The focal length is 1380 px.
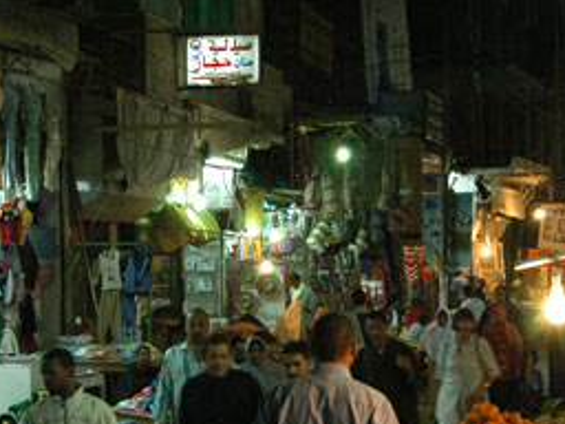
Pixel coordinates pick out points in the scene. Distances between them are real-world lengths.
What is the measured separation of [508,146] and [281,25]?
1533 centimetres

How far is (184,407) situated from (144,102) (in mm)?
11053

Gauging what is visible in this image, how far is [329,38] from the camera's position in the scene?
101 ft

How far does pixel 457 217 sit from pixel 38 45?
77.4 feet

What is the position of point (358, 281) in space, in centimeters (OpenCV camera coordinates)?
(176, 162, 3233)

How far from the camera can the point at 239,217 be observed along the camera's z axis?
1030 inches

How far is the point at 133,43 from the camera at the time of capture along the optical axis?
21.9 metres

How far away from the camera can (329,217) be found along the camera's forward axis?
29454 mm

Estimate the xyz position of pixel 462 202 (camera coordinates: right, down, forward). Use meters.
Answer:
(4.85, -0.25, 38.11)

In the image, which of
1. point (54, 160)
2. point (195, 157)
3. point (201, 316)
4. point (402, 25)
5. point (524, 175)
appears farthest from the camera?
point (524, 175)

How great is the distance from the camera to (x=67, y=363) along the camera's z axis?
9030 mm

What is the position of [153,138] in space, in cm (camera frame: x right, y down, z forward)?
(-200, -115, 2132)

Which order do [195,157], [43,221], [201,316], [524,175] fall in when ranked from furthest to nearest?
[524,175] → [195,157] → [43,221] → [201,316]

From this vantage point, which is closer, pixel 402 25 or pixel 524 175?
pixel 402 25

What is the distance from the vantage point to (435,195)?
111ft

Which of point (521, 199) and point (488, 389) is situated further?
point (521, 199)

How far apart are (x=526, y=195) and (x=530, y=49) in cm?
485

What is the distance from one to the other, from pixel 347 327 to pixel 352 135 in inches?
887

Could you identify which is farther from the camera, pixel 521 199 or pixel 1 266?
pixel 521 199

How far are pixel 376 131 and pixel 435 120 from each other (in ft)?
4.09

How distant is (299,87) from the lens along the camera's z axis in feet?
101

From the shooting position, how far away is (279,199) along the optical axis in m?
30.0

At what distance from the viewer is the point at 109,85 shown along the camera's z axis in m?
20.8
